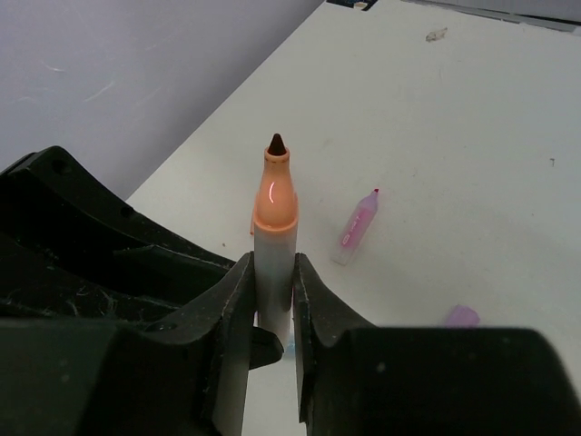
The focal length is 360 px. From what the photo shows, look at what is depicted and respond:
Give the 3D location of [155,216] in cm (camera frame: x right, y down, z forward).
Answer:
(-22.8, -1.1, 59.8)

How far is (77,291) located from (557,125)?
0.474 m

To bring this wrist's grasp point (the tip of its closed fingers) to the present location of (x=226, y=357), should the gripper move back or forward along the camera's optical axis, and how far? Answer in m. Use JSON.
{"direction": "back", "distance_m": 0.062}

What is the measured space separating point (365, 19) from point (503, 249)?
0.461m

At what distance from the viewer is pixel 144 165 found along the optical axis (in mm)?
686

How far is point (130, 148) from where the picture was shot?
25.69 inches

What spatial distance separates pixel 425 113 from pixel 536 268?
238 mm

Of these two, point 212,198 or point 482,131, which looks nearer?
point 482,131

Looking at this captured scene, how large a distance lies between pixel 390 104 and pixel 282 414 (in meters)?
0.416

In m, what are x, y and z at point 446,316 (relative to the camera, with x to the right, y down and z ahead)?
(0.153, 0.092, 0.348)

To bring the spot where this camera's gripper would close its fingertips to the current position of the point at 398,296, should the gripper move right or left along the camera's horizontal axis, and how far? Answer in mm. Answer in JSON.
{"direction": "right", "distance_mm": 120}

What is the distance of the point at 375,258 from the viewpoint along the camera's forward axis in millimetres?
406

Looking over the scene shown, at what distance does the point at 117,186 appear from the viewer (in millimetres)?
675

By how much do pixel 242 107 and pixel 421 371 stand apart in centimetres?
64.9

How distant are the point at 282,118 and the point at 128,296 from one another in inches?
19.32

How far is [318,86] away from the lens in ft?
1.894

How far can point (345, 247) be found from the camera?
1.365ft

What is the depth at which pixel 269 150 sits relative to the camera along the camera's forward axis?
10.0 centimetres

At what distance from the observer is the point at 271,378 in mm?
393

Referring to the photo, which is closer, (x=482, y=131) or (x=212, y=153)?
(x=482, y=131)

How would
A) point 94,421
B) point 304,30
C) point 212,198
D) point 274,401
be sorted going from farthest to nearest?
point 304,30, point 212,198, point 274,401, point 94,421

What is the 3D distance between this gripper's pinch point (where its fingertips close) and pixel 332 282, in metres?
0.276

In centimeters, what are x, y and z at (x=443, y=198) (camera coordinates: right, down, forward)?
(17.4, -2.8, 40.5)

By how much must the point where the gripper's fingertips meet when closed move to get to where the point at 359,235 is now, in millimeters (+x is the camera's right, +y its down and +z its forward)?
(88, -2, 270)

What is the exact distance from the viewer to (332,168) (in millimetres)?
490

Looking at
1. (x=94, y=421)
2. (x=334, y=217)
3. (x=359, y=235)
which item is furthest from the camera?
(x=334, y=217)

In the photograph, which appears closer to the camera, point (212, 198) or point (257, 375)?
point (257, 375)
